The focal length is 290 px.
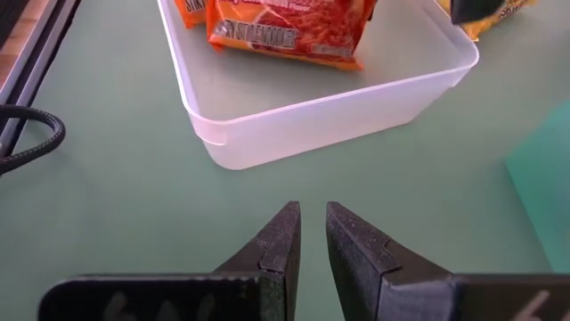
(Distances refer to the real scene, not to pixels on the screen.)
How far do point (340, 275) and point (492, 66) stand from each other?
28.6 cm

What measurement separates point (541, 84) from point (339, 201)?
237 millimetres

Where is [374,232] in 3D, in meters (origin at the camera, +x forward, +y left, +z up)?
(0.078, -0.024, -0.019)

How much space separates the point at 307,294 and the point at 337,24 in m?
0.196

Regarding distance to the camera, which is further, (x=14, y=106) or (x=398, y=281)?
(x=14, y=106)

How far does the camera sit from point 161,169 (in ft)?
0.627

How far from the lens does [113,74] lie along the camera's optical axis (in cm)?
22.2

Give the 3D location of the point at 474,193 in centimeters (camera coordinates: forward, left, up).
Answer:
(20.7, -13.5, -2.2)

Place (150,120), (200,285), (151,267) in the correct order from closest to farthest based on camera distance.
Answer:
(200,285)
(151,267)
(150,120)

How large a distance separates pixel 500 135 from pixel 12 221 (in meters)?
0.346

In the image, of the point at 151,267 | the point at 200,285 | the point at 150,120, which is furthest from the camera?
the point at 150,120

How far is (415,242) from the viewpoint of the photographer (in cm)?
18.7

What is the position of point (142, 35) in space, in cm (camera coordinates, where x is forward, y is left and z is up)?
(24.4, 12.4, 11.0)

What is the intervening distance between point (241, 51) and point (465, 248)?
0.737ft

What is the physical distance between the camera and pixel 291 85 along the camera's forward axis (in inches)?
9.14

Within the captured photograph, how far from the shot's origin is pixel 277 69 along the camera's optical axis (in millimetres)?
239

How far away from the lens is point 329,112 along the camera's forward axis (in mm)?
166

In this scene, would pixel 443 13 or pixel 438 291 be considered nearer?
pixel 438 291

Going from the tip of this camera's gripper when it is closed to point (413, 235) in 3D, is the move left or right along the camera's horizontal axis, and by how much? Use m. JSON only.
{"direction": "right", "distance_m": 0.073}

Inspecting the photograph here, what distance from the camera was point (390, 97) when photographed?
0.173 metres

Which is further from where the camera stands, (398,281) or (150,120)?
(150,120)

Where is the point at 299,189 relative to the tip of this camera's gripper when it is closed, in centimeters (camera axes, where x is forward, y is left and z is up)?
(8.6, 0.2, 0.2)

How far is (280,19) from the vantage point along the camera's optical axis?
22.3cm

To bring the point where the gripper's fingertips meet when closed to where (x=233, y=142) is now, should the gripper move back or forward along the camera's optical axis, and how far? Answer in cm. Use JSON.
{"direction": "forward", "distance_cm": 5.5}

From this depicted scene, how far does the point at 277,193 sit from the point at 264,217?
0.060 feet

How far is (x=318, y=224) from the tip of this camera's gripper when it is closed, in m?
0.079

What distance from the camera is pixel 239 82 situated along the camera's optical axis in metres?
0.228
